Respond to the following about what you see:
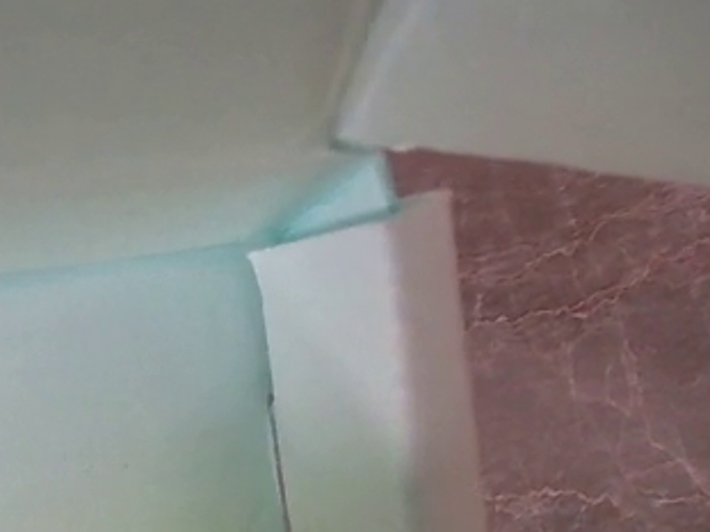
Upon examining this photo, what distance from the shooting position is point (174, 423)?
0.355 ft

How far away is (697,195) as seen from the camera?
245mm

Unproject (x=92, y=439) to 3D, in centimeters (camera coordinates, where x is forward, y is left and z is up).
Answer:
(10.6, 3.1, -2.0)

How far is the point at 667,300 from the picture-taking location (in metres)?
0.24

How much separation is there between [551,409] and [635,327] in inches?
1.27

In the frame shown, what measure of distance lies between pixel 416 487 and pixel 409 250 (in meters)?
0.02

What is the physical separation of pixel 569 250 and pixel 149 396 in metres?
0.17

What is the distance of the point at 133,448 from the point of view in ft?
0.35

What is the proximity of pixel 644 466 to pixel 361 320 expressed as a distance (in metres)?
0.19

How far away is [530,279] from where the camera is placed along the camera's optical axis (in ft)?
0.84

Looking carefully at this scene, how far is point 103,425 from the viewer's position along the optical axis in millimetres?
107

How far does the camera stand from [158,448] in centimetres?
10.8

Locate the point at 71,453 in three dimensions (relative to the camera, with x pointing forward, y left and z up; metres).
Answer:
(0.105, 0.033, -0.022)

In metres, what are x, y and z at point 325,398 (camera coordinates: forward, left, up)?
(0.075, 0.002, -0.011)

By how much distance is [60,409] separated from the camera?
0.11 metres

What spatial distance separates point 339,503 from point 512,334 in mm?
183

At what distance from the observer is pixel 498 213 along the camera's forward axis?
265 millimetres
